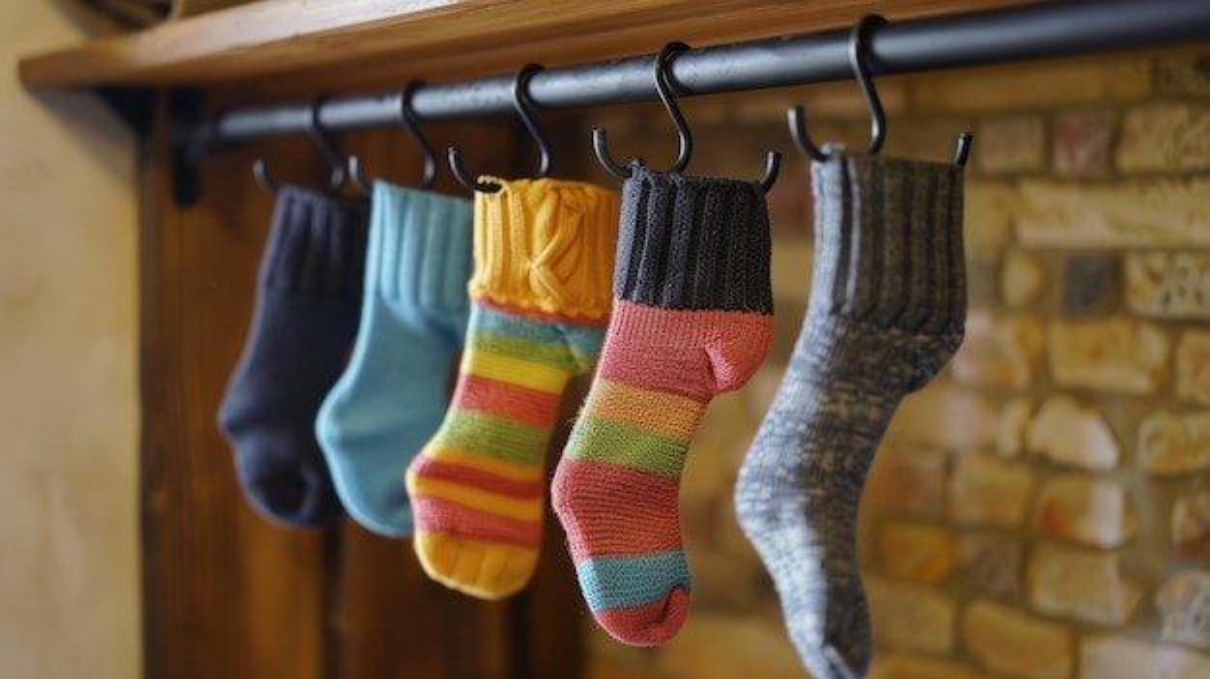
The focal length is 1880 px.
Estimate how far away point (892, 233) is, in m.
0.842
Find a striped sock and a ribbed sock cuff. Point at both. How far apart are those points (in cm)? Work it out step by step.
Striped sock: pixel (660, 391), depth ≈ 92.4 cm
Ribbed sock cuff: pixel (890, 240), depth ≈ 84.2 cm
Gap in the image plane ≈ 12.2 cm
Depth gap = 92.4 − 84.2 = 8.2 cm
Distance = √(gap in the image plane² + depth gap²) = √(12.2² + 8.2²) = 14.7 cm
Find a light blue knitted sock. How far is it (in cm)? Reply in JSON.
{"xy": [397, 353], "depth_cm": 108.5}
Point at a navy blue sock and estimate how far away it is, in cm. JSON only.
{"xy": [296, 356], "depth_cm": 113.8}
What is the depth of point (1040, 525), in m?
1.272
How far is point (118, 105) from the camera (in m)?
1.258
